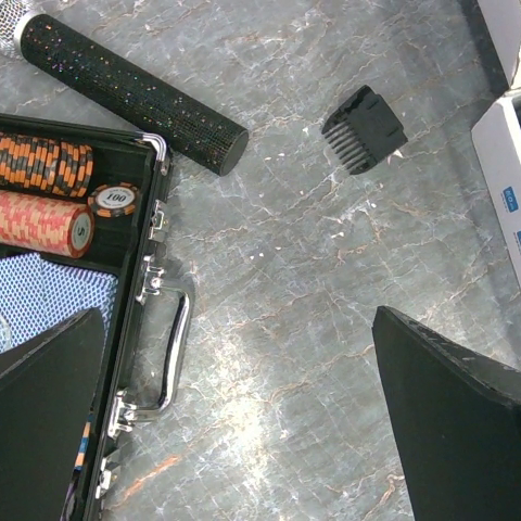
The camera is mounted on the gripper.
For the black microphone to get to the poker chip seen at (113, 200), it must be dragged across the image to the right.
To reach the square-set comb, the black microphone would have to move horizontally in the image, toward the right.
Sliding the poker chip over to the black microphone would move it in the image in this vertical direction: up.
